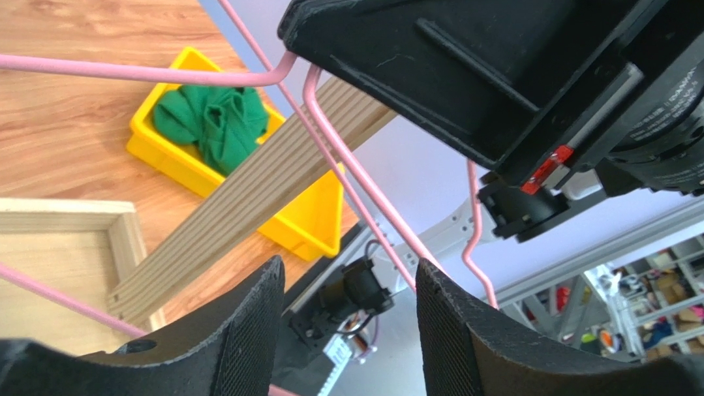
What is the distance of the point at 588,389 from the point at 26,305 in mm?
505

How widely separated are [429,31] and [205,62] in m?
0.698

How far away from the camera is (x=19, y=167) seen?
0.474 meters

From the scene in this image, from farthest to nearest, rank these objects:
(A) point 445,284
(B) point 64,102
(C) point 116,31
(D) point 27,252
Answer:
(C) point 116,31, (B) point 64,102, (D) point 27,252, (A) point 445,284

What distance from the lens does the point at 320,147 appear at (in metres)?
0.283

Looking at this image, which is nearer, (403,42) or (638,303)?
(403,42)

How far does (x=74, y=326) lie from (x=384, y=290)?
0.380m

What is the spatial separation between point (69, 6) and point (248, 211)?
0.574 meters

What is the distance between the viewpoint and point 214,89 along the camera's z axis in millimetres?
723

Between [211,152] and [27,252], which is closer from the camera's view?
[27,252]

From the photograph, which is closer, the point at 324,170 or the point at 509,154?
the point at 509,154

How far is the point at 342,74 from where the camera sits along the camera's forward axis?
12.2cm

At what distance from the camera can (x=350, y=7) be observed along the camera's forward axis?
0.113 m

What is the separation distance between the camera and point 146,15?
778mm

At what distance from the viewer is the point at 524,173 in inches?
5.56

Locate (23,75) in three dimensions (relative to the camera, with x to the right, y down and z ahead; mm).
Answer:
(-418, -156, 537)

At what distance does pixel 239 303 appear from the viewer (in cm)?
9.8

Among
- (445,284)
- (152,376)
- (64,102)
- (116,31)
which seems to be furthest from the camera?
(116,31)

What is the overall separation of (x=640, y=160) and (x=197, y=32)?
2.884 feet

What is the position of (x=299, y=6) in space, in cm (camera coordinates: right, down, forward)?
(-1.4, -5.2, 11.6)

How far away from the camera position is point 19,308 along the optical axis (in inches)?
15.74

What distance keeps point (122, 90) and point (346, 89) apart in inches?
20.34

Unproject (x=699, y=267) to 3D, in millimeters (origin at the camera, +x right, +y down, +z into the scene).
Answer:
(3020, 607, 3625)
